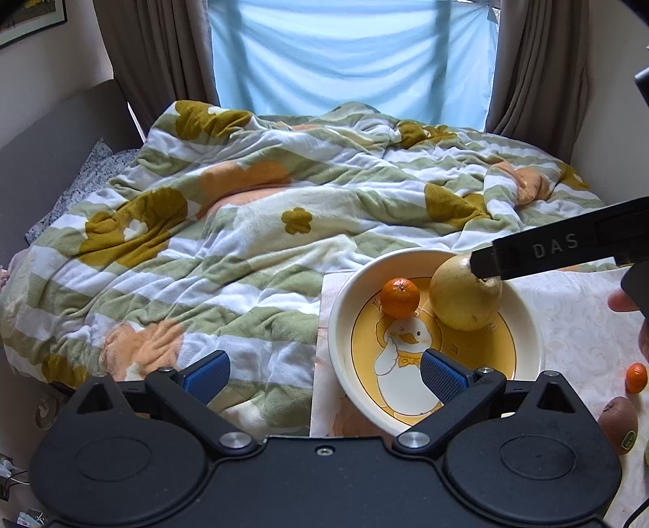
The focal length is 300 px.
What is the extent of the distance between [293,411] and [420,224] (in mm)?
482

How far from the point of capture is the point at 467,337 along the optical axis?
259mm

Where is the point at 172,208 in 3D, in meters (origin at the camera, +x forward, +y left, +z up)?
(0.695, 0.393, 0.194)

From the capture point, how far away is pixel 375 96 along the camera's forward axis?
118.9cm

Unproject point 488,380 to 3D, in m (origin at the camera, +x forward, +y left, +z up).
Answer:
(0.087, -0.055, -0.032)

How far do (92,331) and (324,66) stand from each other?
1324 millimetres

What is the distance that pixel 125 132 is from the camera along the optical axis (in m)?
1.014

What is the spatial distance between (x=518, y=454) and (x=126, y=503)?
80 millimetres

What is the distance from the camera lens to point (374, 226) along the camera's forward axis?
2.141ft

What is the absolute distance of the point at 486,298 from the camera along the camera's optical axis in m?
0.229

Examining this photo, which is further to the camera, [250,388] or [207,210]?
[207,210]

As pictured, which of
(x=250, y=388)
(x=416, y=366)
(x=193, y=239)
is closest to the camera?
(x=416, y=366)

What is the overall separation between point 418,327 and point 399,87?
1.309m

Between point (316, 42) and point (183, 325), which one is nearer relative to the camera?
point (183, 325)

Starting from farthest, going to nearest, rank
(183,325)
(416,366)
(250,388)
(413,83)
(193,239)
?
(413,83), (193,239), (183,325), (250,388), (416,366)

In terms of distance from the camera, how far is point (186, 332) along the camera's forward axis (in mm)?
506

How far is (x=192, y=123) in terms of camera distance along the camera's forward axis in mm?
767

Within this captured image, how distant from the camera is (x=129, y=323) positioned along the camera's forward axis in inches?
20.21

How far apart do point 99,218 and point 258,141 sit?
1.543 feet

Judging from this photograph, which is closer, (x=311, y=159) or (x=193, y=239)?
(x=193, y=239)

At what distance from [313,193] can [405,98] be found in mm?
933

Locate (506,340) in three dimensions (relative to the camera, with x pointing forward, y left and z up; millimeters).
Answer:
(250, -176, -54)

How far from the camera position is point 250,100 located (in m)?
1.227
